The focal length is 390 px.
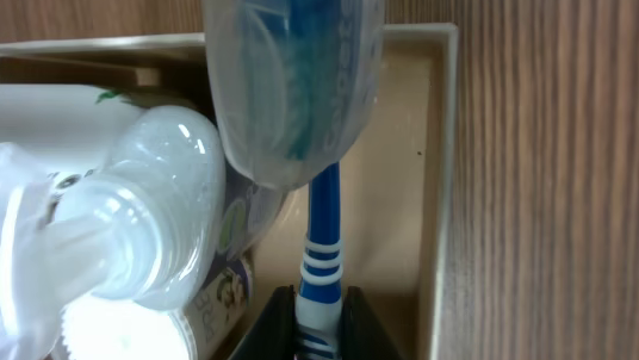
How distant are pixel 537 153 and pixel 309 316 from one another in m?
0.170

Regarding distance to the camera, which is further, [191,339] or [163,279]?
[191,339]

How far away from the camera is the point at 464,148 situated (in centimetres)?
20.8

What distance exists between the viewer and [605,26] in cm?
18.1

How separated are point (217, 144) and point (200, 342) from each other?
0.348 feet

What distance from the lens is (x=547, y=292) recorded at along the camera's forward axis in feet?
0.703

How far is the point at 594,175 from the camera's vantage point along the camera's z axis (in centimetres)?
19.6

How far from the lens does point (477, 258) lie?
0.720ft

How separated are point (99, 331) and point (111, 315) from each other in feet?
0.043

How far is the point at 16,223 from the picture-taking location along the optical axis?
0.282 feet

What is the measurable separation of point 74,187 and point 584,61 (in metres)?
0.224

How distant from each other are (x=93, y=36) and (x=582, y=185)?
0.304m

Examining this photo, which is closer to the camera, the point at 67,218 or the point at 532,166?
the point at 67,218

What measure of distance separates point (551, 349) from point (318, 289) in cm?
20.5

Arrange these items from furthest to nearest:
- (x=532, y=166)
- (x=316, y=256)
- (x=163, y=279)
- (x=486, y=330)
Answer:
(x=486, y=330), (x=532, y=166), (x=163, y=279), (x=316, y=256)

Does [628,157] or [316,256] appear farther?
[628,157]

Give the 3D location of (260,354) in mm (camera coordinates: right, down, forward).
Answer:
(-9, 28, 63)

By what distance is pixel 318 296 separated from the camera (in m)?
0.083

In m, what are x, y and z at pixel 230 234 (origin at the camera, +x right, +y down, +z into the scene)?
(-0.036, 0.022, 0.158)

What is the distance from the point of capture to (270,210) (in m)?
0.196

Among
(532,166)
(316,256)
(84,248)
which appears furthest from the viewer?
(532,166)

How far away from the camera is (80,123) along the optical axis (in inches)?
5.08

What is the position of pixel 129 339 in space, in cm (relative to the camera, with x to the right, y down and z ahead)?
(-9.1, 7.6, 18.7)
